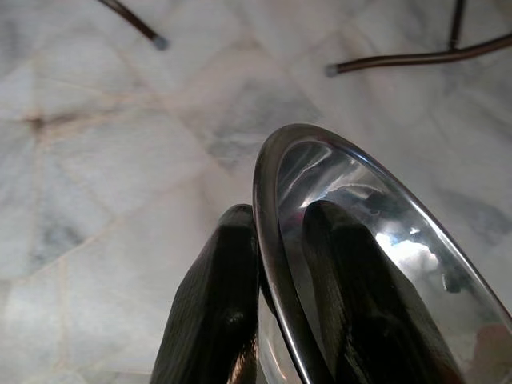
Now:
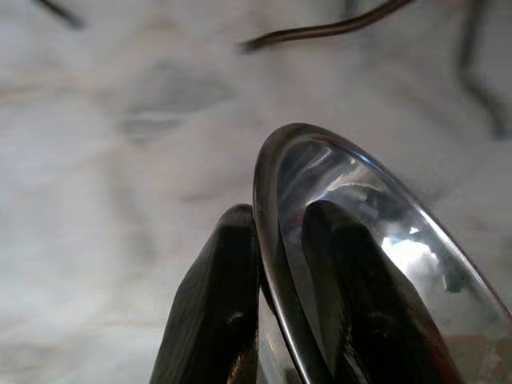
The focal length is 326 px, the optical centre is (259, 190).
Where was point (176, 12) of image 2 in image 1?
[261, 34]
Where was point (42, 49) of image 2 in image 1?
[127, 69]
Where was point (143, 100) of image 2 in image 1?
[230, 122]
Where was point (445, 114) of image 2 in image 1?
out of view
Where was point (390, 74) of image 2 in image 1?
[472, 99]
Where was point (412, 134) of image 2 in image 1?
[496, 159]
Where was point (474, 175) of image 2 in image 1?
out of view
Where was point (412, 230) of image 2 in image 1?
moved
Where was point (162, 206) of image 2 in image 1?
hidden
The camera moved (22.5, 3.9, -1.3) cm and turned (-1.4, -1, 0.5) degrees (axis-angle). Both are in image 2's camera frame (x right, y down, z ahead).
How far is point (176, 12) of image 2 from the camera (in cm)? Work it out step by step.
Same point in image 1: (261, 34)
Lens distortion: small
Corrected for the turn = (261, 34) rotated by (1.4, 1, -0.5) degrees = (265, 24)
Shift in x = 265 − 176 = 89 px
Pixels from centre = 265 − 259 = 6 px
Depth = (focal length × move right − pixels from centre × move ahead) / shift = (326 × 22.5 − 6 × (-1.3)) / 89 = (7335 − (-7.8)) / 89 = 7342.8 / 89 = 82.5 cm
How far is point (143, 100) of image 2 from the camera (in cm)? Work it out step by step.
Same point in image 1: (230, 122)
Lens distortion: small
Corrected for the turn = (230, 122) rotated by (1.4, 1, -0.5) degrees = (235, 114)
Shift in x = 235 − 143 = 92 px
Pixels from centre = 235 − 259 = -24 px
Depth = (focal length × move right − pixels from centre × move ahead) / shift = (326 × 22.5 − (-24) × (-1.3)) / 92 = (7335 − 31.2) / 92 = 7303.8 / 92 = 79.4 cm
